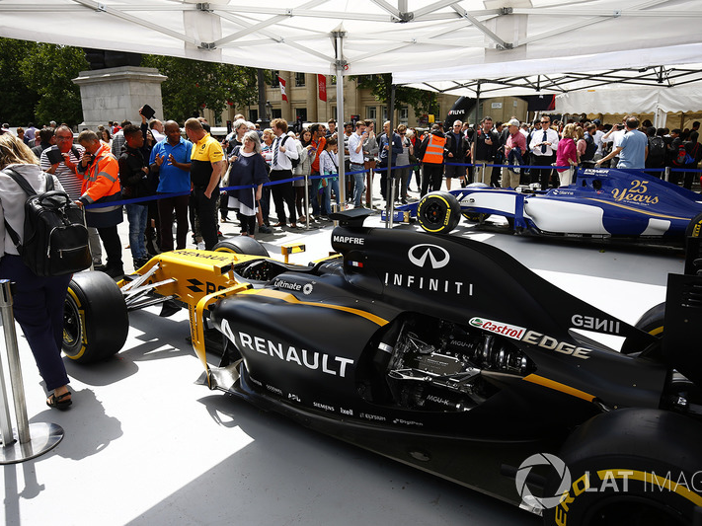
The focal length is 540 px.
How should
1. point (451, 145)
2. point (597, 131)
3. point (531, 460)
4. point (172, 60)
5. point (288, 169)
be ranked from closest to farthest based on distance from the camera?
point (531, 460) → point (288, 169) → point (451, 145) → point (597, 131) → point (172, 60)

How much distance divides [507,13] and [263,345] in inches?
183

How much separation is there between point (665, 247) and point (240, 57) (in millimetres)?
7119

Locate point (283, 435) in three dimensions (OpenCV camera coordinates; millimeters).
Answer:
(-433, 1116, 3471)

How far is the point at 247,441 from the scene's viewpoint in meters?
3.43

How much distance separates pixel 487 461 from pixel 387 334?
87 centimetres

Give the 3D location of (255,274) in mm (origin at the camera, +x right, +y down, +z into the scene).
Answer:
(-825, 102, 4640)

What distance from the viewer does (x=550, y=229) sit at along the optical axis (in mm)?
8616

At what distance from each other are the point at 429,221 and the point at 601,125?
14.1 m

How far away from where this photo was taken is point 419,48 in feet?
23.4

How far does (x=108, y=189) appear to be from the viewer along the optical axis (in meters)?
6.15

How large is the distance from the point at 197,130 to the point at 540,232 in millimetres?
5590

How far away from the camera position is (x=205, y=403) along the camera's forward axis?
3.91 m

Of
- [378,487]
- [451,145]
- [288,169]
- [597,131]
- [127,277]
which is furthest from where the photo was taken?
[597,131]

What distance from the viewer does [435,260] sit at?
3.12m

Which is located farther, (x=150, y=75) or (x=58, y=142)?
(x=150, y=75)

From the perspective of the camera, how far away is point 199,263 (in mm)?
4735

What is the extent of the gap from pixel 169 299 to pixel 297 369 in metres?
2.15

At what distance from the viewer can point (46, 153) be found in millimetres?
6325

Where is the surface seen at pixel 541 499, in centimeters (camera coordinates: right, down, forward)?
(80, 100, 224)

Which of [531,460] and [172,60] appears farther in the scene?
[172,60]

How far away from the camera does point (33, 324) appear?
142 inches

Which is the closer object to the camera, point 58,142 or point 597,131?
point 58,142
